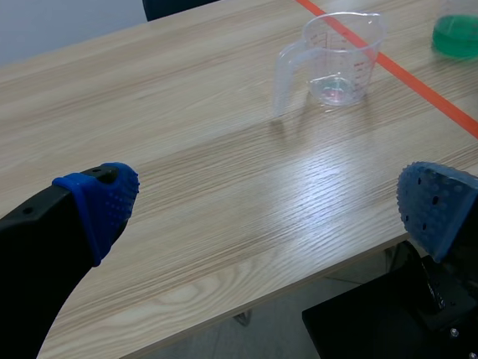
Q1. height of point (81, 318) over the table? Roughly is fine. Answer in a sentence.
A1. Point (81, 318) is 0 centimeters above the table.

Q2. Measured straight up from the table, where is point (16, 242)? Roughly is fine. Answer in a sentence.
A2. Point (16, 242) is 23 centimeters above the table.

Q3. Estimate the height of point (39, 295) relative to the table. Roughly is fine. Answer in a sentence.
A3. Relative to the table, the height of point (39, 295) is 21 centimeters.

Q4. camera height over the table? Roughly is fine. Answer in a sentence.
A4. The camera is 28 centimeters above the table.

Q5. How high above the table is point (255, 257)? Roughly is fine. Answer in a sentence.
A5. Relative to the table, the height of point (255, 257) is 0 centimeters.

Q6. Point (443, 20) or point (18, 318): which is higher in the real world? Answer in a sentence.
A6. Of point (443, 20) and point (18, 318), point (18, 318) is higher.

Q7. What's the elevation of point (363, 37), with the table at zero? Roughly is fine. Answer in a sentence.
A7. Measured up from the table, point (363, 37) is at 7 centimeters.

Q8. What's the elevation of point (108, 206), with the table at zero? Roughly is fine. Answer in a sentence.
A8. Measured up from the table, point (108, 206) is at 21 centimeters.

